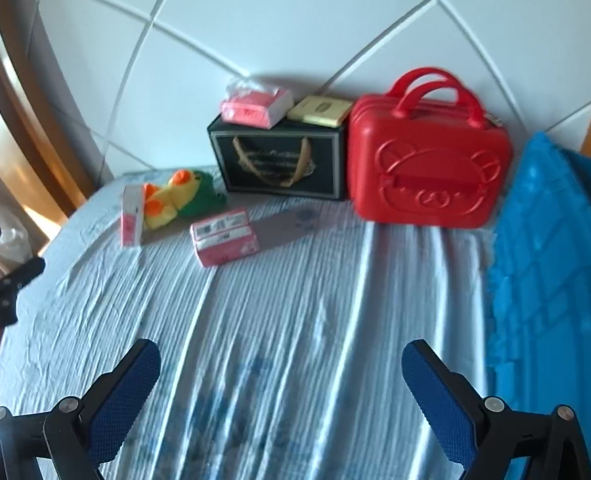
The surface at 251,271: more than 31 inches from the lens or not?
Nope
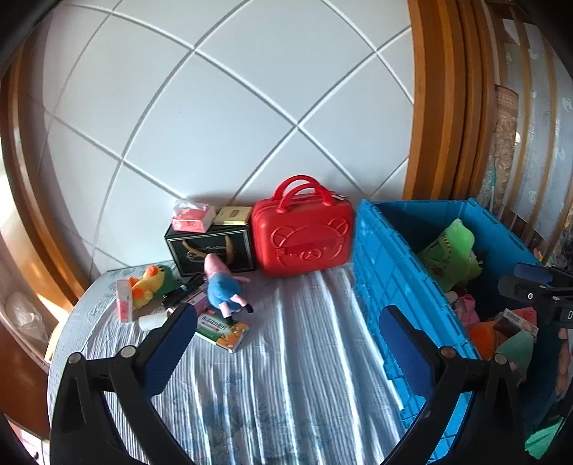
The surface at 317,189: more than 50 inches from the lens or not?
Nope
